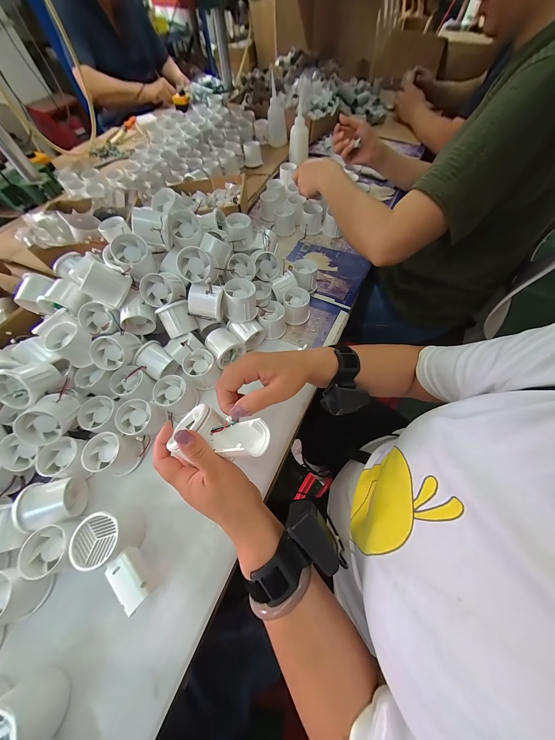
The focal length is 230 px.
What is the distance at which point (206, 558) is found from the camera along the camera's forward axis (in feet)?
0.960

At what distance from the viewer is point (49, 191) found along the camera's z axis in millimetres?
693

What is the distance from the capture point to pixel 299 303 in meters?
0.453

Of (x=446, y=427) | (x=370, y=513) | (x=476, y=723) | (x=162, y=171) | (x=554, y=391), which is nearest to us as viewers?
(x=476, y=723)

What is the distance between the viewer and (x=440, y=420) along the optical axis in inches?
9.28

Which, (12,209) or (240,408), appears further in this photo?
(12,209)

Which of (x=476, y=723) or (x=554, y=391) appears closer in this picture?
(x=476, y=723)

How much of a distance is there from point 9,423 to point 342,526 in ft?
1.719

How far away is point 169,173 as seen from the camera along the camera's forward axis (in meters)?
0.682

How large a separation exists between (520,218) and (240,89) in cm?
118.5

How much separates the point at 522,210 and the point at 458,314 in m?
0.244

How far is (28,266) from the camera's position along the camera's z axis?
1.903 ft

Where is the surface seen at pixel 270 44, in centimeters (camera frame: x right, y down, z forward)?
(-3.5, -165.3, 118.4)

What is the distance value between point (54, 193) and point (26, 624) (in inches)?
39.55

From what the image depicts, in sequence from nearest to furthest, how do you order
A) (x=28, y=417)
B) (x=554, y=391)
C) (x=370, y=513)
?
(x=554, y=391)
(x=370, y=513)
(x=28, y=417)

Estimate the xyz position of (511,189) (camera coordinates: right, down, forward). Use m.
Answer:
(0.360, -0.277, 0.359)

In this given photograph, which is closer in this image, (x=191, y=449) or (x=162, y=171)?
(x=191, y=449)

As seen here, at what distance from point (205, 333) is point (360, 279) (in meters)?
0.361

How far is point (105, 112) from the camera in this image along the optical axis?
1.232 meters

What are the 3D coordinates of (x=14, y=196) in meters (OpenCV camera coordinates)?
(-0.785, -0.517, 0.696)

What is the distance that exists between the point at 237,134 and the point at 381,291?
717 mm

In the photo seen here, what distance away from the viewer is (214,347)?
1.292 feet

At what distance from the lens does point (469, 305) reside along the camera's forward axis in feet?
1.871
